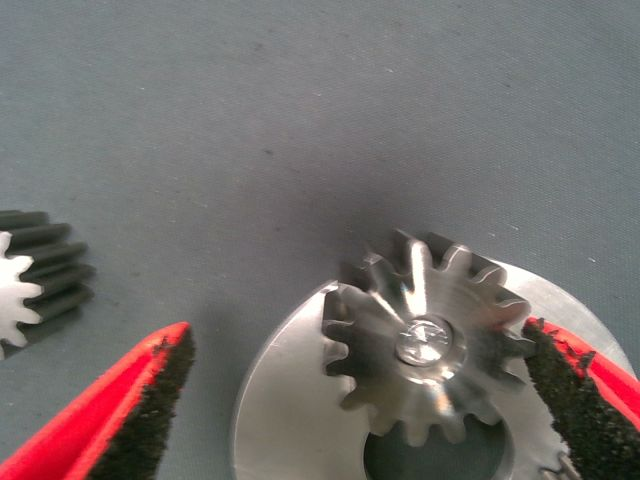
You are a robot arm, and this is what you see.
How far does the larger gear at pixel (x=425, y=335) sit from the point at (x=213, y=22) (cm)? Roughly is fine. Spell it out. -> Eleven centimetres.
closest to cam between the point at (x=602, y=209) and the larger gear at pixel (x=425, y=335)? -> The larger gear at pixel (x=425, y=335).
From this vantage point, how far off is the point at (x=566, y=140) (cm)? Roughly is fine. Spell it out. -> Twelve centimetres.
Please report the distance between the lens and the point at (x=200, y=159). Answer in cm. Roughly is fine. Spell it out. -> Twelve centimetres.
Estimate depth: the point at (x=307, y=256). Answer in cm. Roughly is fine. Spell it out. -> Thirteen centimetres.
What's the z-distance of the point at (x=213, y=22) from the camera (cm)? Roughly is fine. Spell it out. -> Twelve centimetres.
